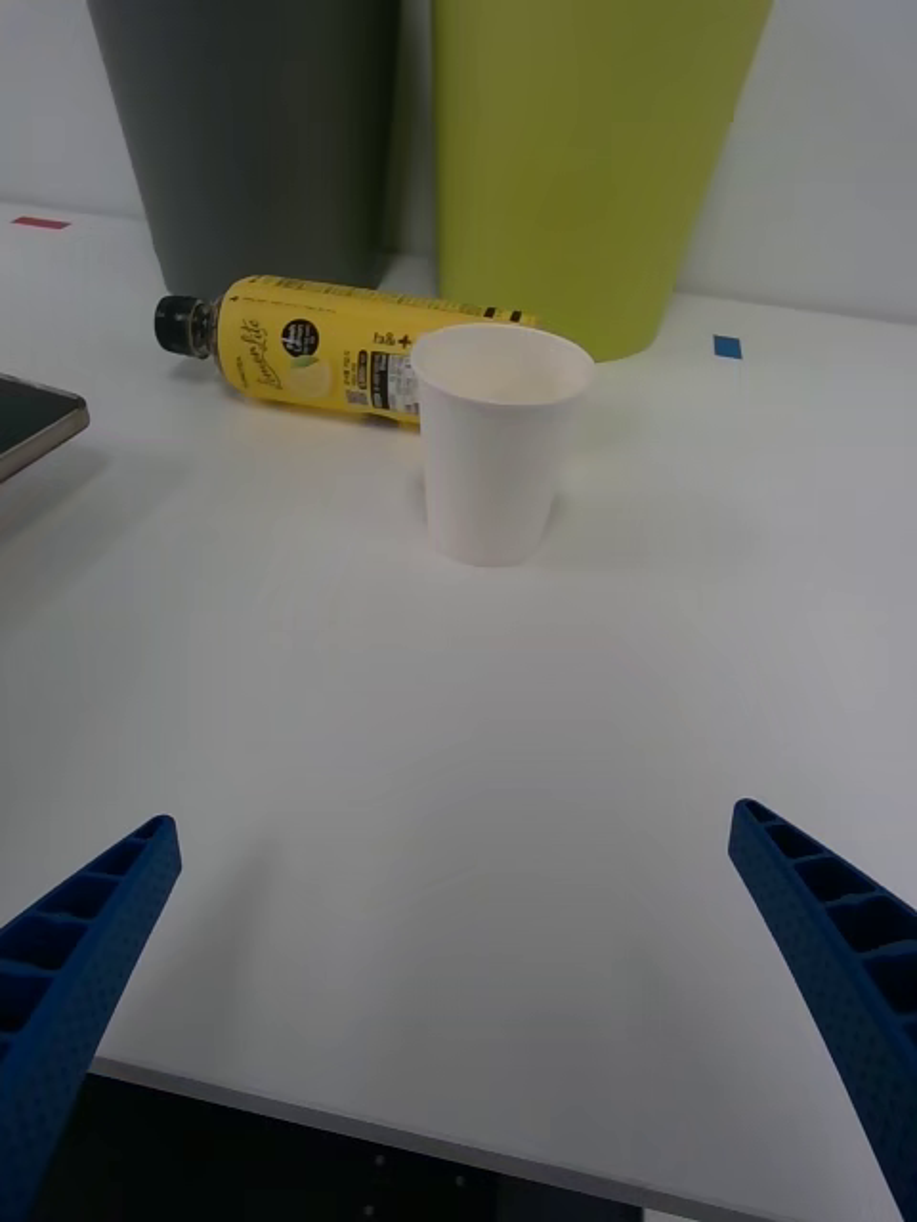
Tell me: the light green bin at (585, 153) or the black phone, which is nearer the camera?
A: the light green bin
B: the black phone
B
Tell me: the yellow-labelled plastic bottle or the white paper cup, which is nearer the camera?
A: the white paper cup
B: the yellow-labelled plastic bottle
A
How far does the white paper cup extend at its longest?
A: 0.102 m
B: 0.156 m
A
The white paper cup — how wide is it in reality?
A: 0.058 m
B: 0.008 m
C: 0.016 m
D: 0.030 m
A
